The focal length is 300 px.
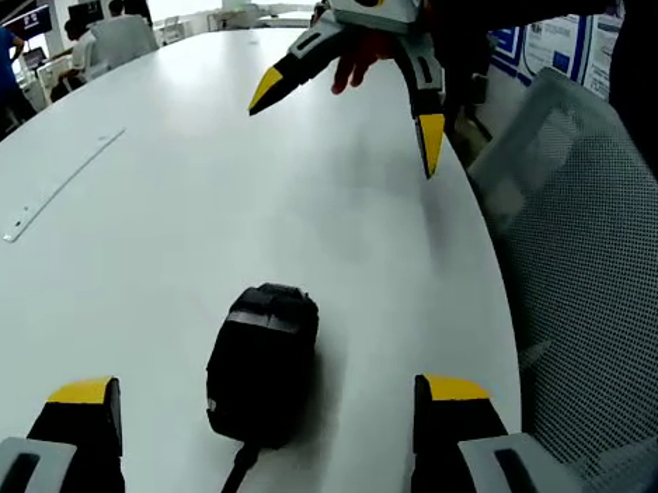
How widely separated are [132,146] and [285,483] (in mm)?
487

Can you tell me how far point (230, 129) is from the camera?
0.423m

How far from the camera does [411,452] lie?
161 mm

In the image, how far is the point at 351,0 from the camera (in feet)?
0.593

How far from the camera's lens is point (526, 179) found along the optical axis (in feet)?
1.005

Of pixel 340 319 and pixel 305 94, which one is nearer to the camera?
pixel 340 319

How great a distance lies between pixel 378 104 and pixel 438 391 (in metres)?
0.562

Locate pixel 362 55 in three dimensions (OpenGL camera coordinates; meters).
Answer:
(0.040, 0.187, -0.251)

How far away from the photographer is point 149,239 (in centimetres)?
25.9

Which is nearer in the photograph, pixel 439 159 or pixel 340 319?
pixel 340 319

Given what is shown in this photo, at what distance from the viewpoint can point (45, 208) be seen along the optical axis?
27.3 cm

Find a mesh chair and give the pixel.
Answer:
[606, 274]

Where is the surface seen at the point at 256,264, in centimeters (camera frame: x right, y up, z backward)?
(-6.3, -1.6, -25.3)

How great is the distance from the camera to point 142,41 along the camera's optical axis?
3.702 feet

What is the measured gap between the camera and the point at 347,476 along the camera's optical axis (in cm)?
14.8

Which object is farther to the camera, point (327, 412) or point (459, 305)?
point (459, 305)

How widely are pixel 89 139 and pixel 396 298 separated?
1.928 feet

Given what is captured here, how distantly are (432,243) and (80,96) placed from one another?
3.536ft
